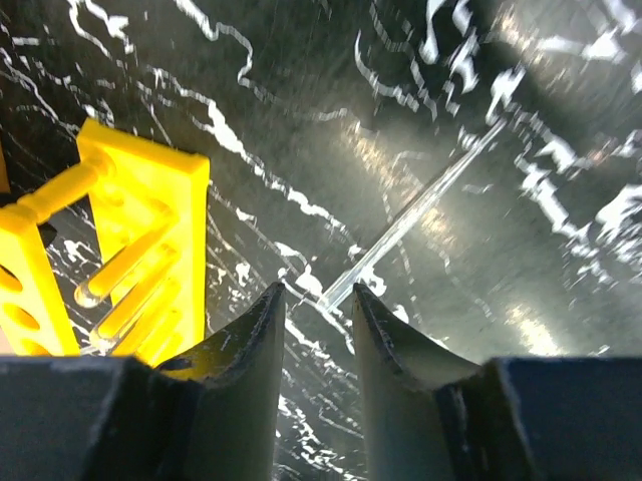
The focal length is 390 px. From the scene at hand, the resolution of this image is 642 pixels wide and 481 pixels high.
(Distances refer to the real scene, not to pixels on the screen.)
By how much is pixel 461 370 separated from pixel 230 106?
0.174 meters

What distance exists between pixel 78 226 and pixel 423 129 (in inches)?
10.23

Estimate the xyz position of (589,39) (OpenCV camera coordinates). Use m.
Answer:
(0.097, -0.076, 0.143)

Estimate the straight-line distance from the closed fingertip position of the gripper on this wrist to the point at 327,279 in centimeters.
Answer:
10.4

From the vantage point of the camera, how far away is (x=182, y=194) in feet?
0.738

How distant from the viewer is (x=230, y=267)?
0.272 meters

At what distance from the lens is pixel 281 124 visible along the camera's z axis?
19.8 cm

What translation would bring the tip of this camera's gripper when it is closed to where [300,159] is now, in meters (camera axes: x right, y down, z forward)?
(-0.011, -0.064, 0.057)

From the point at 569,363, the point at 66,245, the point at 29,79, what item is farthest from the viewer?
the point at 66,245

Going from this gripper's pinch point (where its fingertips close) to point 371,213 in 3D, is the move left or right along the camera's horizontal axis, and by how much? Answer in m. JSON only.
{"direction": "right", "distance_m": 0.027}

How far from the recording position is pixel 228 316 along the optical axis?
30.7 centimetres

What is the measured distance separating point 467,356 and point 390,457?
0.677ft

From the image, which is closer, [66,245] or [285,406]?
[66,245]

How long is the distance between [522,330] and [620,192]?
0.098 meters

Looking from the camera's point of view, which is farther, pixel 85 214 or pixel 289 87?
pixel 85 214

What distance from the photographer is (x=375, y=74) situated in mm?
171

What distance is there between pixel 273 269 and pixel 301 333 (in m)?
0.063

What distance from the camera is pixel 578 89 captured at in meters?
0.153

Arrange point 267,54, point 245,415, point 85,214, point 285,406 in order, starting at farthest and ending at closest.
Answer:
point 285,406
point 85,214
point 267,54
point 245,415

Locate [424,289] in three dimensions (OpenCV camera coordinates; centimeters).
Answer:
(6.0, 2.7, 23.6)

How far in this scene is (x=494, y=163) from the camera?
0.590ft

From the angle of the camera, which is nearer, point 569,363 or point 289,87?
point 569,363

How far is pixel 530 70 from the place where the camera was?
0.505 ft

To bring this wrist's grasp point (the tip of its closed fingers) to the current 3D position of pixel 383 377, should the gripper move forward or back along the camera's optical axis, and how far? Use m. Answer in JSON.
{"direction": "back", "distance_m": 0.073}

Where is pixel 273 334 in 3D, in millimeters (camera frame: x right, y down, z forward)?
(-14, 25, 110)

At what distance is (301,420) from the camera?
0.378 metres

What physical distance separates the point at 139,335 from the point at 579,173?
0.858 ft
